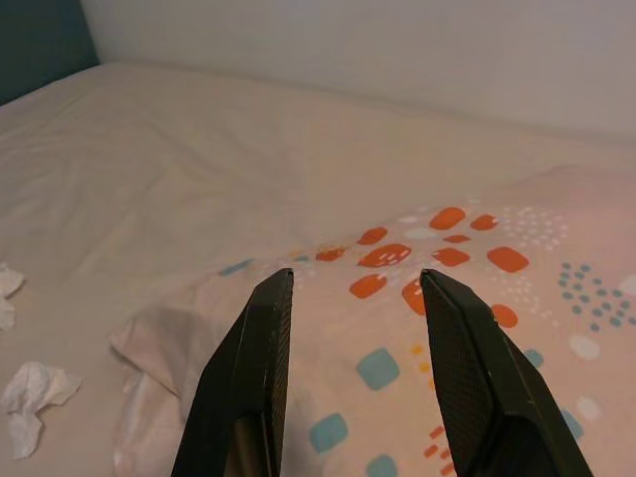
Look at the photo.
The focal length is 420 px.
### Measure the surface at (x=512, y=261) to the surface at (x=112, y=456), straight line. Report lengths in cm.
about 35.1 cm

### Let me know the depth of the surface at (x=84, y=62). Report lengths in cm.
about 93.8 cm

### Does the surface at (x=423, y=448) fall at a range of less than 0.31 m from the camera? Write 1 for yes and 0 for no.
1

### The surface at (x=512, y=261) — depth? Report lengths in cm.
about 33.5 cm

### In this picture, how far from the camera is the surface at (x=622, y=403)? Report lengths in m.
about 0.255 m

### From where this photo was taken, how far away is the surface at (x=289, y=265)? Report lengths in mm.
about 375 mm

